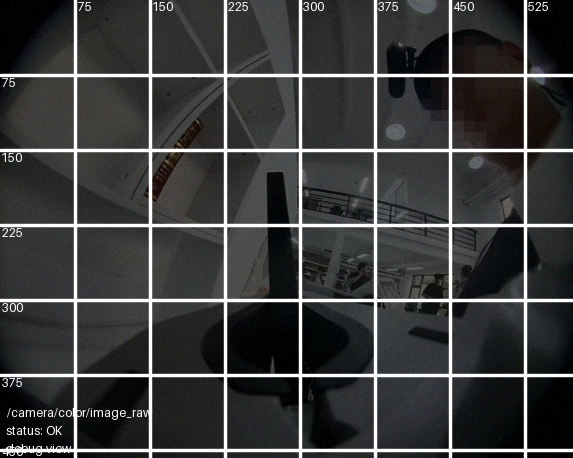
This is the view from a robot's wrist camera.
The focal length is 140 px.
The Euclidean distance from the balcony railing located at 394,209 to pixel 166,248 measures 16.9 feet.
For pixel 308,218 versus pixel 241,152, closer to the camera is pixel 241,152.
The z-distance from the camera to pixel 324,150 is 14.3 feet.
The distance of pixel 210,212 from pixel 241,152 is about 0.8 feet.
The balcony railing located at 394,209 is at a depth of 12.1 feet.
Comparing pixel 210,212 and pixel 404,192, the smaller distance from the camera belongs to pixel 210,212.
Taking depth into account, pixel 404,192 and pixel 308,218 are 12.0 feet apart.
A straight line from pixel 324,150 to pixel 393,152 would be 7.6 feet long.
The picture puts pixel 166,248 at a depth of 1.4 feet.
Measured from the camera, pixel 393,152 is 11.4 feet away.
